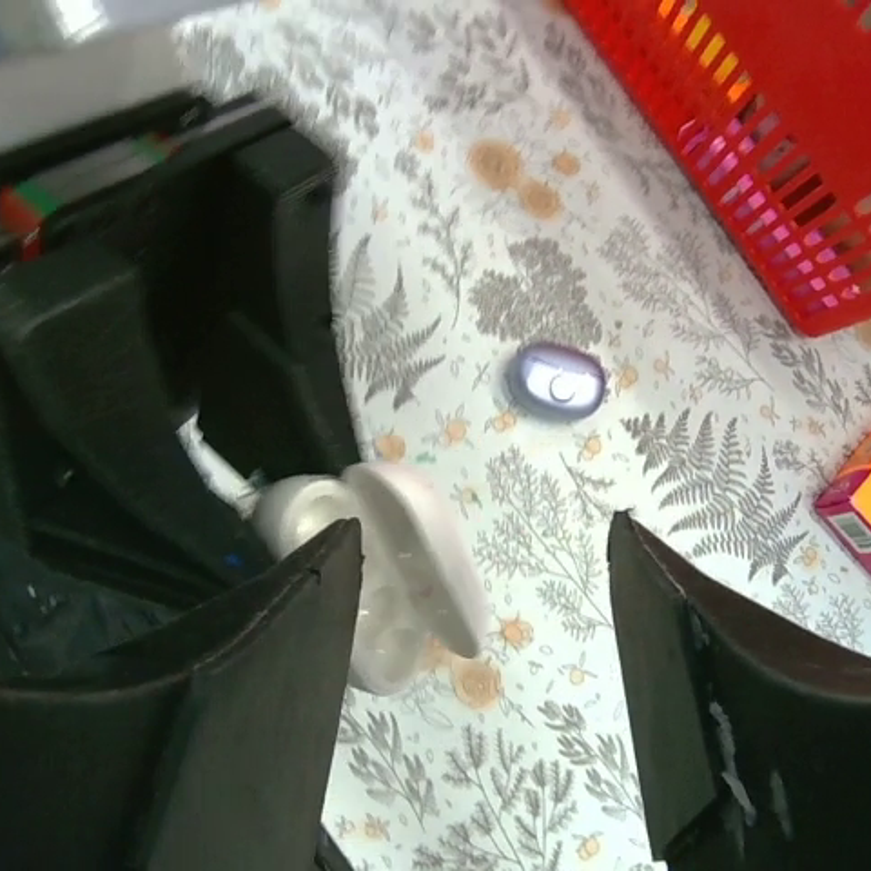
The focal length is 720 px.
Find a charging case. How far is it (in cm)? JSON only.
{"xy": [421, 594], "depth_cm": 18.4}
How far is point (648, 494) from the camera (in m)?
0.484
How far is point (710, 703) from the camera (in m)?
0.082
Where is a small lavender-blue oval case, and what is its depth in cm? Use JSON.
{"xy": [554, 380], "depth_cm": 45.4}
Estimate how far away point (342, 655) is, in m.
0.129
